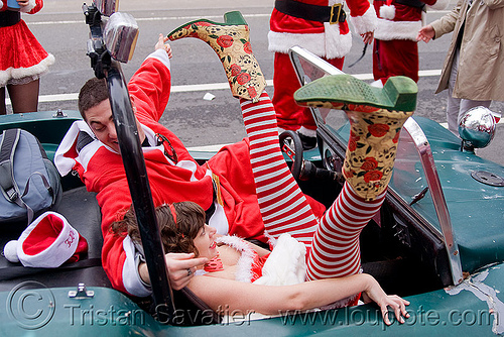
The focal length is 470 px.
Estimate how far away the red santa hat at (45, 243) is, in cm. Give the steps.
Edges: (4, 245), (87, 245)
True span ≈ 30.4 cm
Apparent span = 87 - 4 = 83 px
Distance = focal length · true span / apparent span = 470 · 30.4 / 83 = 172.1 cm
